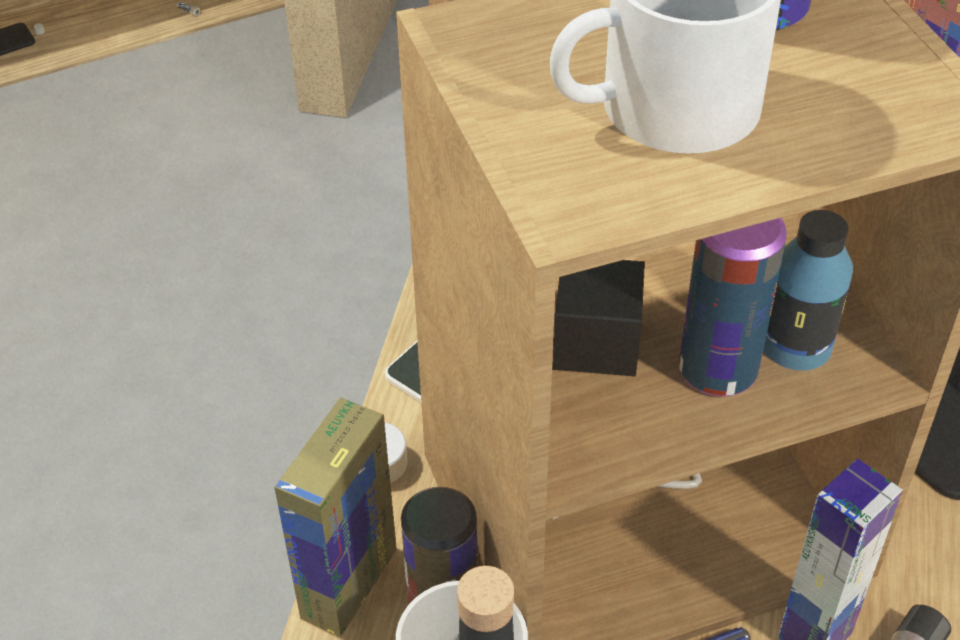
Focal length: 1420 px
Say the depth of the can at pixel column 438, row 538. [centimetres]
97.4
What's the range from the camera to the point at column 905, row 275? [centimetres]
92.8
I'd like the distance from the camera to the point at column 372, row 619. [centimetres]
108.5
Camera-to-bottle at pixel column 810, row 293 range? [centimetres]
89.8
